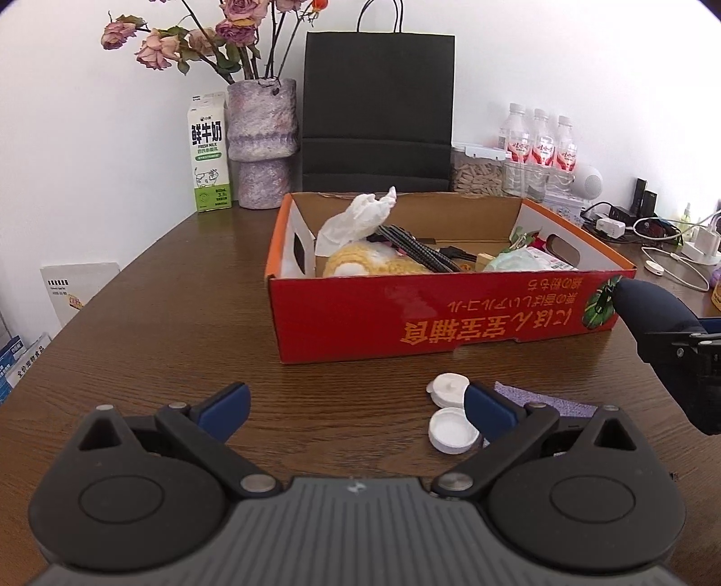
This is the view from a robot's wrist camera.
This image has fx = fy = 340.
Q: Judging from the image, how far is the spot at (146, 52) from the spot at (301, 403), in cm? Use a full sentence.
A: The spot at (146, 52) and the spot at (301, 403) sit about 53.1 centimeters from each other.
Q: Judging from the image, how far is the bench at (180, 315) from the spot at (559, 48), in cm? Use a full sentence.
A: The bench at (180, 315) and the spot at (559, 48) sit about 84.9 centimeters from each other.
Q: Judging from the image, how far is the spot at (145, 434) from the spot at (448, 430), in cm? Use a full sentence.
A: The spot at (145, 434) and the spot at (448, 430) sit about 15.6 centimeters from each other.
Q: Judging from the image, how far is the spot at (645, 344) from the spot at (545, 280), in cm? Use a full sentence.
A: The spot at (645, 344) and the spot at (545, 280) sit about 9.1 centimeters from each other.
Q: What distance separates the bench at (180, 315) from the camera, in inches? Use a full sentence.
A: The bench at (180, 315) has a depth from the camera of 11.5 inches.
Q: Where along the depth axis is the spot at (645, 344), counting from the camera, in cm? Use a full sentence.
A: The estimated depth of the spot at (645, 344) from the camera is 15.5 centimeters.
